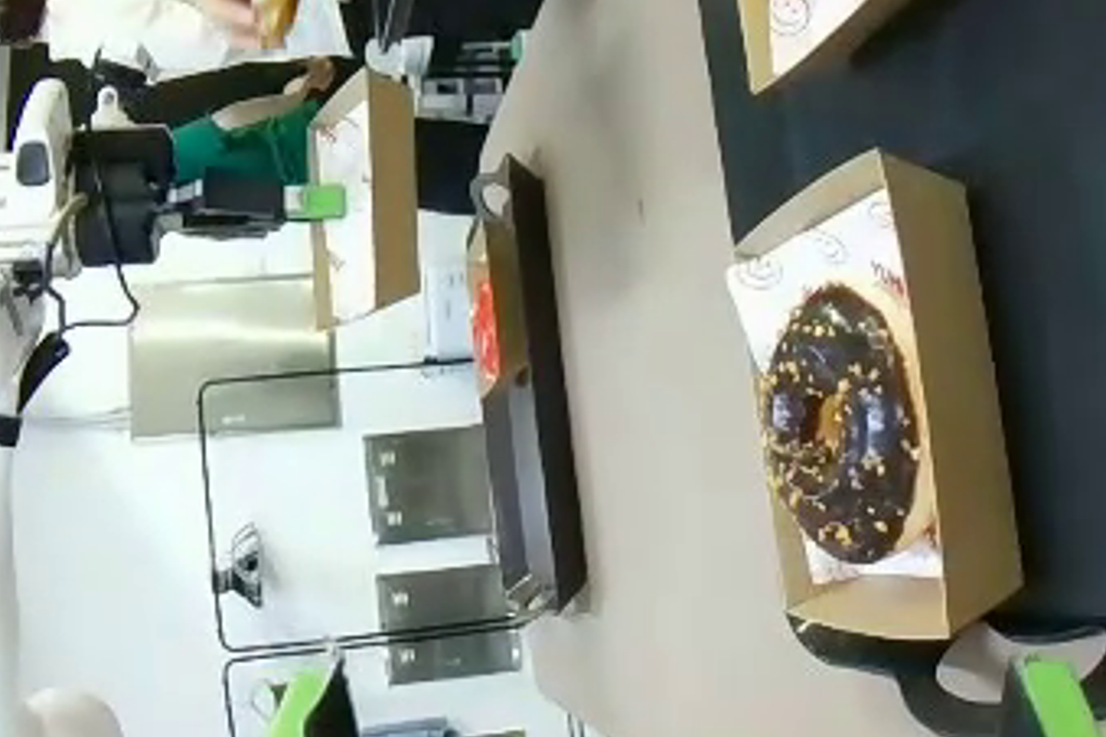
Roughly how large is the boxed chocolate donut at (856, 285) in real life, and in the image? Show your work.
True size ~ 14.6 cm
Opposite edges: (833, 170), (918, 635)
Apparent size = sqrt((918 - 833)**2 + (635 - 170)**2) = 473 px
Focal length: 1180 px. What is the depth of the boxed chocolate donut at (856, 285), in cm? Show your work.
Distance from the camera = focal length * true size / apparent size = 1180 * 14.6 / 473 = 36.4 cm
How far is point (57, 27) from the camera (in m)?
2.263
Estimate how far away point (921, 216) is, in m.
0.339
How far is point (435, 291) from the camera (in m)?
4.359
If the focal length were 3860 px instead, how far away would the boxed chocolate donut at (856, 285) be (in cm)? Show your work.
Distance from the camera = focal length * true size / apparent size = 3860 * 14.6 / 473 = 119.1 cm
